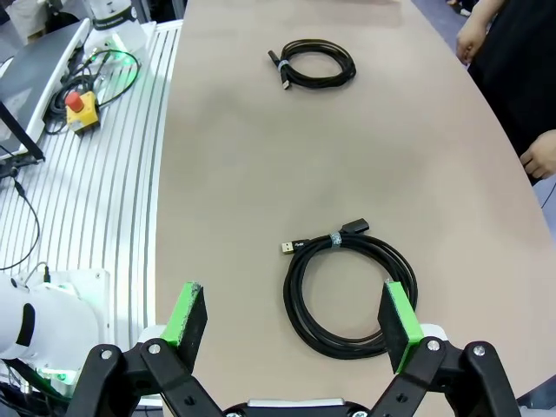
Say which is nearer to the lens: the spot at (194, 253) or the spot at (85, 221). The spot at (194, 253).
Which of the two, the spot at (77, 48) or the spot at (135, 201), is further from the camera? The spot at (77, 48).
